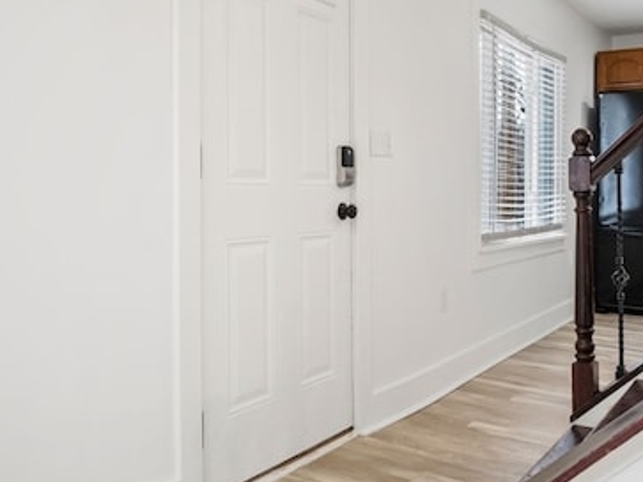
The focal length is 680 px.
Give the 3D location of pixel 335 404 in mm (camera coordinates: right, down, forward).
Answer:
(65, 681, 2931)

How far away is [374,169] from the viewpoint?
10.0 feet

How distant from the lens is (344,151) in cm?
287

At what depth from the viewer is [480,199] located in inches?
158

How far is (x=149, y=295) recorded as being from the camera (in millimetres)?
2108

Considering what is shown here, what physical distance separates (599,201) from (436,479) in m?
3.80

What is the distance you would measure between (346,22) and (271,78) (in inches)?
21.8

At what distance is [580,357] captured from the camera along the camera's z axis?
104 inches

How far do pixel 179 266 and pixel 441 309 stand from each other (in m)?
1.82

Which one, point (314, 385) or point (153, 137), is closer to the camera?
point (153, 137)

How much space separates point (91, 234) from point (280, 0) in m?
1.17

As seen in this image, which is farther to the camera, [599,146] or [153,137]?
[599,146]

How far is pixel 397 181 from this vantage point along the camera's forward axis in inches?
127

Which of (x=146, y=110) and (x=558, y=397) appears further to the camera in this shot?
(x=558, y=397)

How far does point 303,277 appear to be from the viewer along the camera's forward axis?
2737 mm

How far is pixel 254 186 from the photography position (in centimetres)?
248

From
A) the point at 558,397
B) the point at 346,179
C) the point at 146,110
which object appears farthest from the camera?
the point at 558,397

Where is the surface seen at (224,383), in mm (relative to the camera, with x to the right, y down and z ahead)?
(-323, 477, 2396)

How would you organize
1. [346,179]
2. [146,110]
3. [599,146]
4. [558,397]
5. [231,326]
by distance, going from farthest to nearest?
[599,146] → [558,397] → [346,179] → [231,326] → [146,110]

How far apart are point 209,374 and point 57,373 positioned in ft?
1.84

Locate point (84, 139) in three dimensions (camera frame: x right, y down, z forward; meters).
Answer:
(-0.64, -0.28, 1.89)

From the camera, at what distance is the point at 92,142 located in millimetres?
1916

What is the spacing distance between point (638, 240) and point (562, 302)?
83 cm
